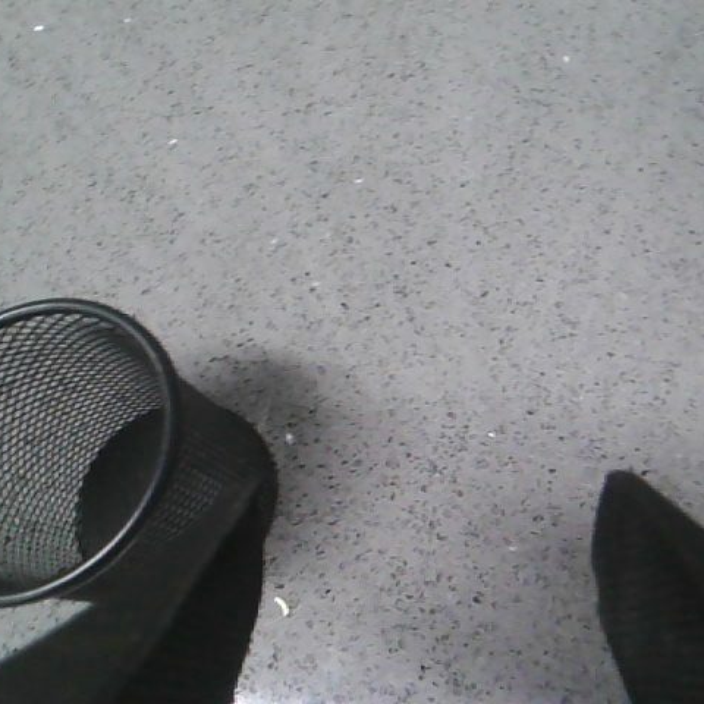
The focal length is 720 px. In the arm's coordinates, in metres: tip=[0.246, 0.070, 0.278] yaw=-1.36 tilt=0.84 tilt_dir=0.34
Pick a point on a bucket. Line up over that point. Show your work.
Bucket: pixel (43, 398)
Where the gripper would land: (502, 626)
Gap right in the picture ≈ -0.154 m
Gap up in the picture ≈ 0.077 m
Picture right, in the arm's axes = (cos(yaw), sin(yaw)) = (cos(-1.36), sin(-1.36)) = (0.209, -0.978)
Picture up, in the arm's axes = (-sin(yaw), cos(yaw)) = (0.978, 0.209)
Move = gap right × picture right + gap up × picture up = -0.154 × (0.209, -0.978) + 0.077 × (0.978, 0.209) = (0.043, 0.167) m
Target = tip + move = (0.246, 0.070) + (0.043, 0.167) = (0.289, 0.237) m
Distance to move = √(0.043² + 0.167²) = 0.172 m
Already lined up (within 0.02 m)? 0.172 ≥ 0.02, so no
